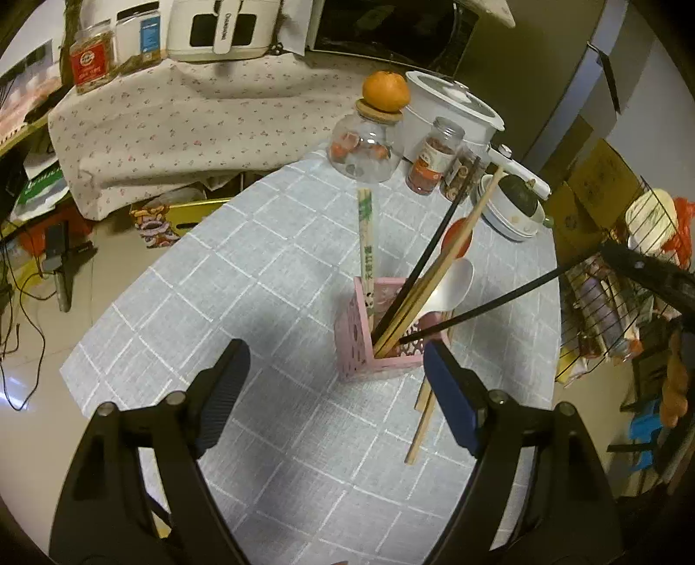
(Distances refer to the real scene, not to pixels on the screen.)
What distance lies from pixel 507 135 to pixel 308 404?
0.907 metres

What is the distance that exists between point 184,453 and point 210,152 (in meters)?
0.594

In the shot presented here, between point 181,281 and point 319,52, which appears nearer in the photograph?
point 181,281

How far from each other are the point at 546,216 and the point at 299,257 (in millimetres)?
557

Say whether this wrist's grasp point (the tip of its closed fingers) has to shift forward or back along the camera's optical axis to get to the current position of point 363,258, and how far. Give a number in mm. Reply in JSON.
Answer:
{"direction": "forward", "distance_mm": 71}

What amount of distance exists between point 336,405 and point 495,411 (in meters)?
0.212

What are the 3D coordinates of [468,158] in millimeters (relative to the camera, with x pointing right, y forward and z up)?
(244, 414, 212)

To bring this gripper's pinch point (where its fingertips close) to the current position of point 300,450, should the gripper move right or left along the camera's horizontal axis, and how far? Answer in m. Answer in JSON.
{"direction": "left", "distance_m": 0.034}

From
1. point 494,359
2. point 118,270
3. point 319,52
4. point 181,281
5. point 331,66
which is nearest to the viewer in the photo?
point 181,281

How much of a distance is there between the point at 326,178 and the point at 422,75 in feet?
1.135

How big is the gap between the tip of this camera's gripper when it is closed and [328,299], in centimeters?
18.3

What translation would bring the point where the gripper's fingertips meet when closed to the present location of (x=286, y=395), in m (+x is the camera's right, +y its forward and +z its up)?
(-0.049, 0.114, -0.086)

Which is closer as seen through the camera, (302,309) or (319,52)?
(302,309)

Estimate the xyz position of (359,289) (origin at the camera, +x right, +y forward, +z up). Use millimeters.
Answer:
(19, 216, -13)

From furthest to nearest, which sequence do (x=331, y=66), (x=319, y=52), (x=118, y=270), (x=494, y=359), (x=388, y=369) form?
(x=118, y=270) > (x=331, y=66) > (x=319, y=52) > (x=494, y=359) > (x=388, y=369)

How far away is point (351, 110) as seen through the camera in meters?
0.597

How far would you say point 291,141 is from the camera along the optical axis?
22.88 inches

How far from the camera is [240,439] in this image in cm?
20.9

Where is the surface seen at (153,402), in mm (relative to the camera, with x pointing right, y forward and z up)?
(-185, 202, -131)

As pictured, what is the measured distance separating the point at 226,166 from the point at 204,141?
81 millimetres

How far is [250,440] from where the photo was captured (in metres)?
0.211

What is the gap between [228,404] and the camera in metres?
0.086

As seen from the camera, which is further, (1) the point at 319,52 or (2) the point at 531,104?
(2) the point at 531,104

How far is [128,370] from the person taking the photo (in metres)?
0.209

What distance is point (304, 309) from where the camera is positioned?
29.9cm

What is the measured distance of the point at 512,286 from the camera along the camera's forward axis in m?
0.401

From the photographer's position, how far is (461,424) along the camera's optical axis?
0.234 ft
